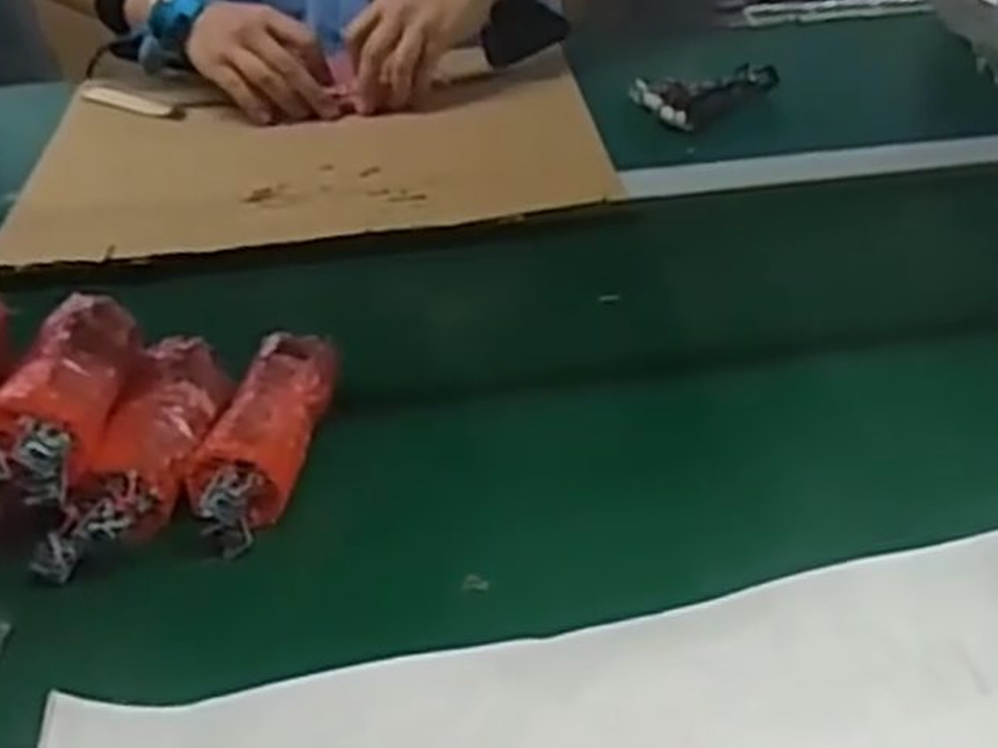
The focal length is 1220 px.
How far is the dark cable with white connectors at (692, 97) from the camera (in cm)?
95.5
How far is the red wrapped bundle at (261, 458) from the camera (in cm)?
55.9
